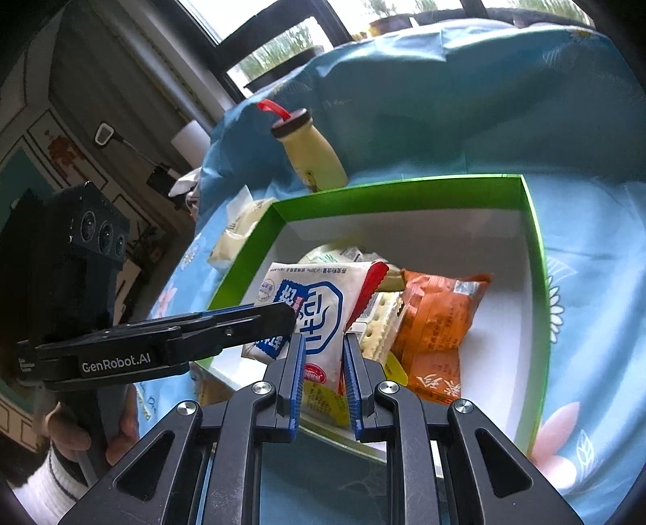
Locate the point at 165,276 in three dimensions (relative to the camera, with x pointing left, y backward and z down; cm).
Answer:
(123.2, -170.2, 0.2)

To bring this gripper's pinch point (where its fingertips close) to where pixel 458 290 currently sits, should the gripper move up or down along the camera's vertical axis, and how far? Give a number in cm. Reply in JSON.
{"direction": "up", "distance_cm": 2.7}

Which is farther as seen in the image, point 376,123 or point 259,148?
point 259,148

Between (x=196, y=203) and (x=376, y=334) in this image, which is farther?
(x=196, y=203)

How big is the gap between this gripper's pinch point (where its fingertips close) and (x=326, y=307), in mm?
20

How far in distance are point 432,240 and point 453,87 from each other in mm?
239

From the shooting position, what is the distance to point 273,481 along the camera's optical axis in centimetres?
15.8

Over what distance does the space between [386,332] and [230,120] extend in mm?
653

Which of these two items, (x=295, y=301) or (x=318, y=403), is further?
(x=318, y=403)

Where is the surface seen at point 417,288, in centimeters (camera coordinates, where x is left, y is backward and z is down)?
(-6.4, -15.8, 0.8)

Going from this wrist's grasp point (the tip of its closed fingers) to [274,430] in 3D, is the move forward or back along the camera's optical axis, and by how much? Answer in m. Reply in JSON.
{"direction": "back", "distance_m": 0.065}

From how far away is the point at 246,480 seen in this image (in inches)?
1.65

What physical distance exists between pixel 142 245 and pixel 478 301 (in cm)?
251.7

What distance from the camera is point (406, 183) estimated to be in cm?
19.4

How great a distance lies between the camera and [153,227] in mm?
2001

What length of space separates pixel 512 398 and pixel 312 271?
0.163 meters

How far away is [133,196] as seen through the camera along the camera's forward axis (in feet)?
5.810

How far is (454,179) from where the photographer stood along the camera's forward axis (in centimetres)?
16.9

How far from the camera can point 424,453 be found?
0.049m

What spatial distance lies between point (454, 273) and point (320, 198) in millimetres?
153

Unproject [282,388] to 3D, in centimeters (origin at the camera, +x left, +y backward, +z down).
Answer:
(1.4, -7.9, 3.9)

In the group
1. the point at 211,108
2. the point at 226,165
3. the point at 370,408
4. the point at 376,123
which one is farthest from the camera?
the point at 211,108

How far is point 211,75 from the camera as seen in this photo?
901 mm

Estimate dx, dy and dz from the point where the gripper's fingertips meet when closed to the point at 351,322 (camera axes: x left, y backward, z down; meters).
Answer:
(-0.014, 0.008, -0.014)

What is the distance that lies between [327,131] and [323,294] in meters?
0.365

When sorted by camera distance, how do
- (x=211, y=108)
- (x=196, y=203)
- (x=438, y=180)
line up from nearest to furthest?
1. (x=438, y=180)
2. (x=196, y=203)
3. (x=211, y=108)

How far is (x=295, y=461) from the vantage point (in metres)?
0.165
